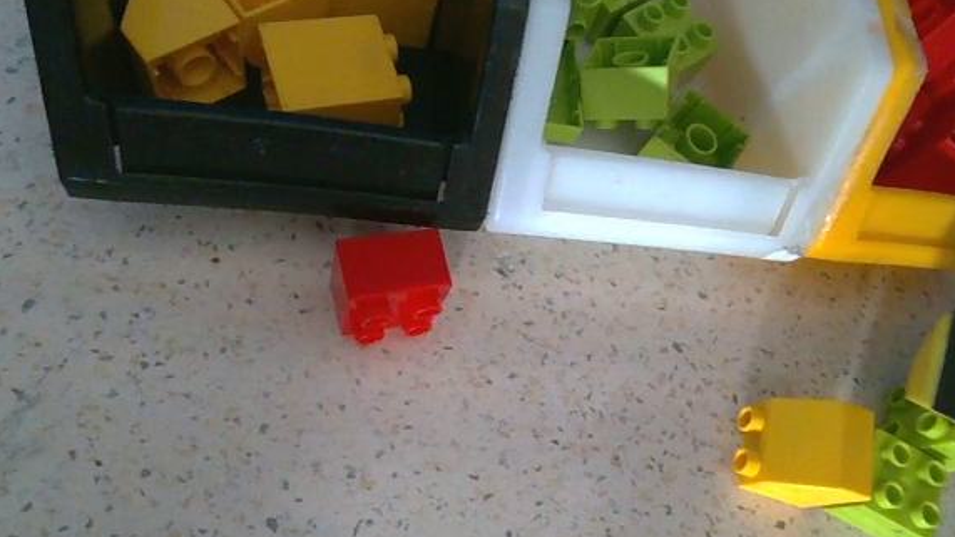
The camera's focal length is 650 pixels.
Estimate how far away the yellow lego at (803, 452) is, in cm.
23.9
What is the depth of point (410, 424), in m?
0.211
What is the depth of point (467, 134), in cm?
18.9
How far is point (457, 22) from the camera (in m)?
0.204
